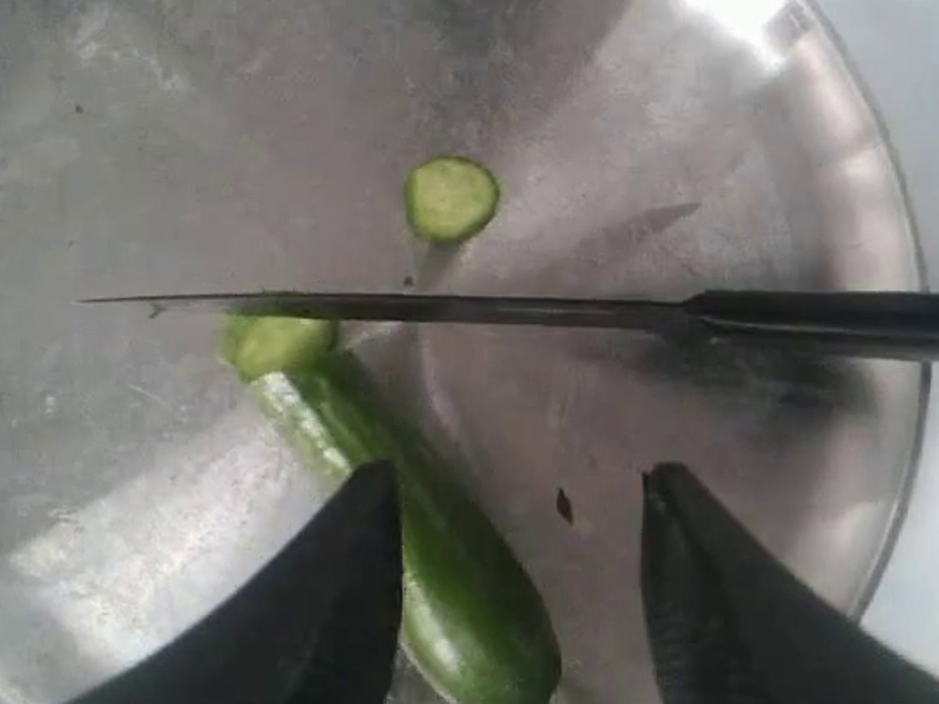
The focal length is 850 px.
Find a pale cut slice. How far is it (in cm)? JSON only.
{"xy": [452, 196], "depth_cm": 21.0}
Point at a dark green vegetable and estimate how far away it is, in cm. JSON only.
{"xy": [455, 572], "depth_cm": 17.3}
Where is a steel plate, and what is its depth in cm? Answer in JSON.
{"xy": [777, 110], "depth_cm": 22.9}
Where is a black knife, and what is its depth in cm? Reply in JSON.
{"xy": [431, 309], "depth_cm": 20.9}
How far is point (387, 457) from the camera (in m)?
0.18
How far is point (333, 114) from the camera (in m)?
0.21
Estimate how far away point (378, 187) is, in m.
0.21
